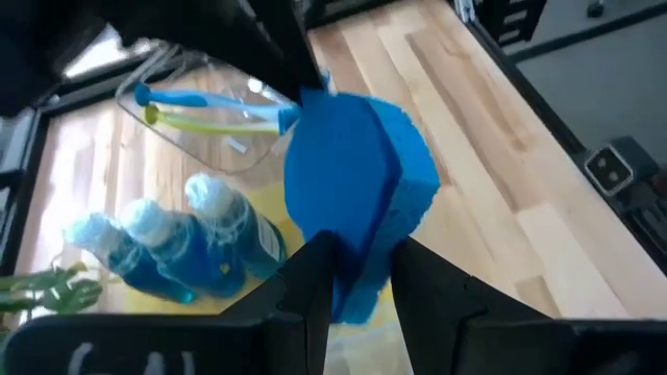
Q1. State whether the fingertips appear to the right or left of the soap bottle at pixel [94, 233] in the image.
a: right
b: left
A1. a: right

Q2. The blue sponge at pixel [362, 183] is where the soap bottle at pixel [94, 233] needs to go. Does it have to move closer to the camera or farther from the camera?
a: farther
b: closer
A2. b: closer

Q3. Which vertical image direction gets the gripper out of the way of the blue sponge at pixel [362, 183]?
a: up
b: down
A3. b: down

